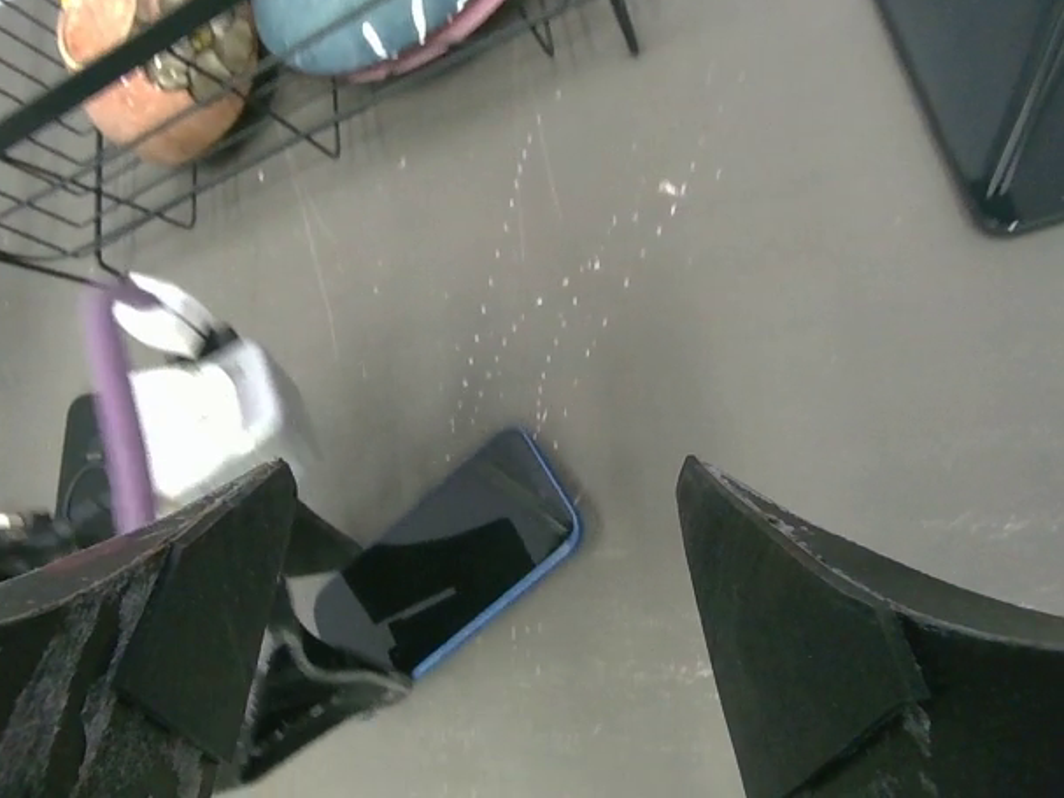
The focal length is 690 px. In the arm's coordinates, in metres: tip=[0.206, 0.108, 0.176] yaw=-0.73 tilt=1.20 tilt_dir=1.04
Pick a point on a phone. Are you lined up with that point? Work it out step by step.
Phone: at (496, 525)
Spot straight below the gripper: (665, 527)
Gap right in the image ≈ -0.079 m
Gap up in the image ≈ 0.003 m
Image right, in the arm's axes = (cos(yaw), sin(yaw)) = (cos(-0.73), sin(-0.73)) = (0.745, -0.667)
Image up, in the arm's axes = (-sin(yaw), cos(yaw)) = (0.667, 0.745)
Move = gap right · image right + gap up · image up = -0.079 · (0.745, -0.667) + 0.003 · (0.667, 0.745) = (-0.057, 0.055) m
Goal = tip + move = (0.206, 0.108) + (-0.057, 0.055) = (0.149, 0.163) m
Distance to move = √((-0.057)² + 0.055²) = 0.079 m
Lined up (within 0.02 m)? 0.079 ≥ 0.02, so no
